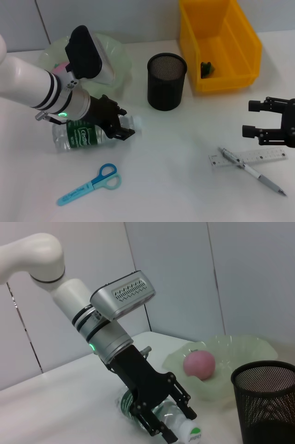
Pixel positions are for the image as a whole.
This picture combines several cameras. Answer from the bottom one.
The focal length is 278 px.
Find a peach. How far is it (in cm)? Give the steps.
Location: (199, 364)
Endpoints: (184, 359), (215, 369)
Size in pixels = √((215 - 184)² + (369 - 359)²) = 33 px
Physical size ≈ 6.6 cm
Depth = focal length × physical size / size in pixels = 278 × 6.6 / 33 = 55.6 cm
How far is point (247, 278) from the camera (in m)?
0.575
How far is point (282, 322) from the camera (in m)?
0.542
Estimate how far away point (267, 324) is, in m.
0.574
